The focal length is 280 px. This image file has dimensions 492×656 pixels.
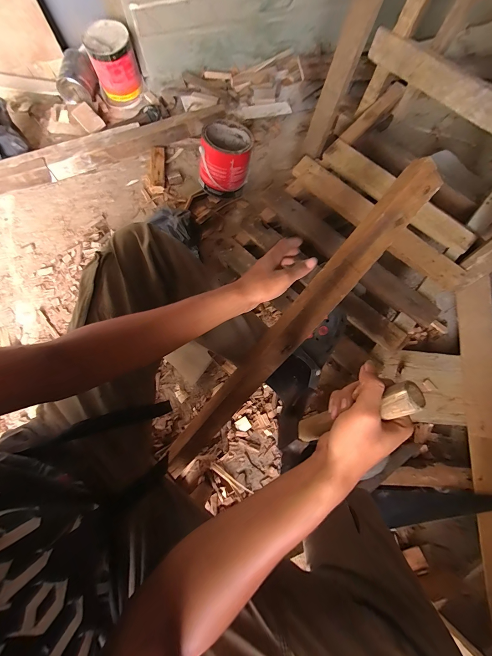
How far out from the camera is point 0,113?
0.844 m

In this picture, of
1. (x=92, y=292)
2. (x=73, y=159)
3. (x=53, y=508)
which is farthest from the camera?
(x=73, y=159)

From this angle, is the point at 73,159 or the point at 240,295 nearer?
the point at 240,295

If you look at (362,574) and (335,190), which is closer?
(362,574)

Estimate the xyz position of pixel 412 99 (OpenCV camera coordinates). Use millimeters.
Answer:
(572, -785, 973)

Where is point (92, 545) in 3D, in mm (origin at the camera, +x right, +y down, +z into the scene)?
(-158, 224, 292)

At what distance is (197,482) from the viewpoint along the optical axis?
0.690 m

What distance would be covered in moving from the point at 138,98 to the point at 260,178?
583mm

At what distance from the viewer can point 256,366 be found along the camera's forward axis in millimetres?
553

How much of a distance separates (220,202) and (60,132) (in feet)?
2.135

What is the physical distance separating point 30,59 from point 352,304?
1408 mm

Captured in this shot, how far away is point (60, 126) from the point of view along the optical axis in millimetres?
1011

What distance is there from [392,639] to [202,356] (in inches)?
23.64

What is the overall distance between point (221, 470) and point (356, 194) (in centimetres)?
76.7

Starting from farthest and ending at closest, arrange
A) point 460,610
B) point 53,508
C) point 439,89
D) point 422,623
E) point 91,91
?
point 91,91 > point 439,89 > point 460,610 > point 422,623 > point 53,508

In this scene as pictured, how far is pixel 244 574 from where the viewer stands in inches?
10.97

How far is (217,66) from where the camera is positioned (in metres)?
1.084

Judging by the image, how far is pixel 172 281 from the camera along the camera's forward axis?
50.8 cm

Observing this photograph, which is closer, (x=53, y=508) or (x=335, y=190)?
(x=53, y=508)

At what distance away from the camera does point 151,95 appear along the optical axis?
1085 millimetres

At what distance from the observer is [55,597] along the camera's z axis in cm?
22.5

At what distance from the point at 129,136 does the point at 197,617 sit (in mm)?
1169

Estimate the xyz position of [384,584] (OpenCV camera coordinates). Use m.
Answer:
(0.173, 0.320, 0.354)
